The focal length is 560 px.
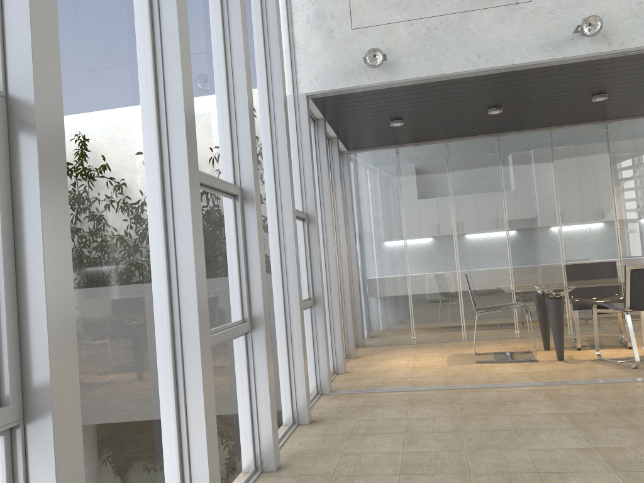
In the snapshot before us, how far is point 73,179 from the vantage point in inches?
67.3

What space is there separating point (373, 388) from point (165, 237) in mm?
3173

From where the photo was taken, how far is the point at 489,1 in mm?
4774

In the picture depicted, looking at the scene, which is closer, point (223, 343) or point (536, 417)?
point (223, 343)

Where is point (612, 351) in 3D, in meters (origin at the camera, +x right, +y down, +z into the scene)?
(3.05, 1.15, 5.86)

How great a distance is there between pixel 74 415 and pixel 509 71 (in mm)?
4561

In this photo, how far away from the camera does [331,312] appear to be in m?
5.84

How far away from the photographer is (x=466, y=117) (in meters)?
6.36

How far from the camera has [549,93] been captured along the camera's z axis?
567 centimetres

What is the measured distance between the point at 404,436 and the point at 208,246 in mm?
1821

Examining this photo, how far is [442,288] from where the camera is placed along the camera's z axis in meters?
7.46

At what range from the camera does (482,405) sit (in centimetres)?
413

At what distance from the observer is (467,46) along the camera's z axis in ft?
15.7

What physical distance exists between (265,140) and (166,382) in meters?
2.20

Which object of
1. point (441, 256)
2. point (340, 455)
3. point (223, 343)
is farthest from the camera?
point (441, 256)

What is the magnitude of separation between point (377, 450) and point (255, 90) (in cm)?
246

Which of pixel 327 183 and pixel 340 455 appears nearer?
pixel 340 455

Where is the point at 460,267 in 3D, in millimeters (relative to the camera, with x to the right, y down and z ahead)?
(1851, 348, 7445)

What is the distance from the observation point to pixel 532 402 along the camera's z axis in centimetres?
411

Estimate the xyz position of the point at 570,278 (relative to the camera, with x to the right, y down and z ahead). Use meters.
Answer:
(2.95, 0.44, 6.62)

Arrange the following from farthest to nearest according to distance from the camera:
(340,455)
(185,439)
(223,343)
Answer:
(340,455) > (223,343) > (185,439)

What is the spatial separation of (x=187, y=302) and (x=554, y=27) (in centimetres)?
402

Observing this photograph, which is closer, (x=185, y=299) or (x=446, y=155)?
(x=185, y=299)
